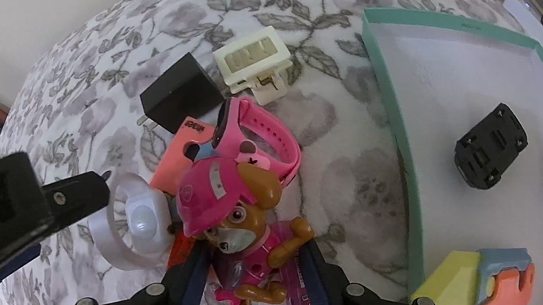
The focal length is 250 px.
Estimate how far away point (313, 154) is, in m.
0.152
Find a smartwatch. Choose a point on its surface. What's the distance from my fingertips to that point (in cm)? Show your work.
Where the fingertips would meet: at (254, 246), depth ~ 12.9 cm
Smartwatch: at (238, 113), depth ~ 13.0 cm
Ahead = object depth - fingertip depth = 13.0 - 12.9 = 0.1 cm
Right of the fingertips ~ -0.9 cm
Down from the fingertips ~ -7.2 cm
Straight-line distance = sqrt(ahead**2 + right**2 + down**2) = sqrt(0.1**2 + (-0.9)**2 + (-7.2)**2) = 7.3 cm
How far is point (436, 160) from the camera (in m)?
0.123
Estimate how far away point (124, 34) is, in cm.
28.7
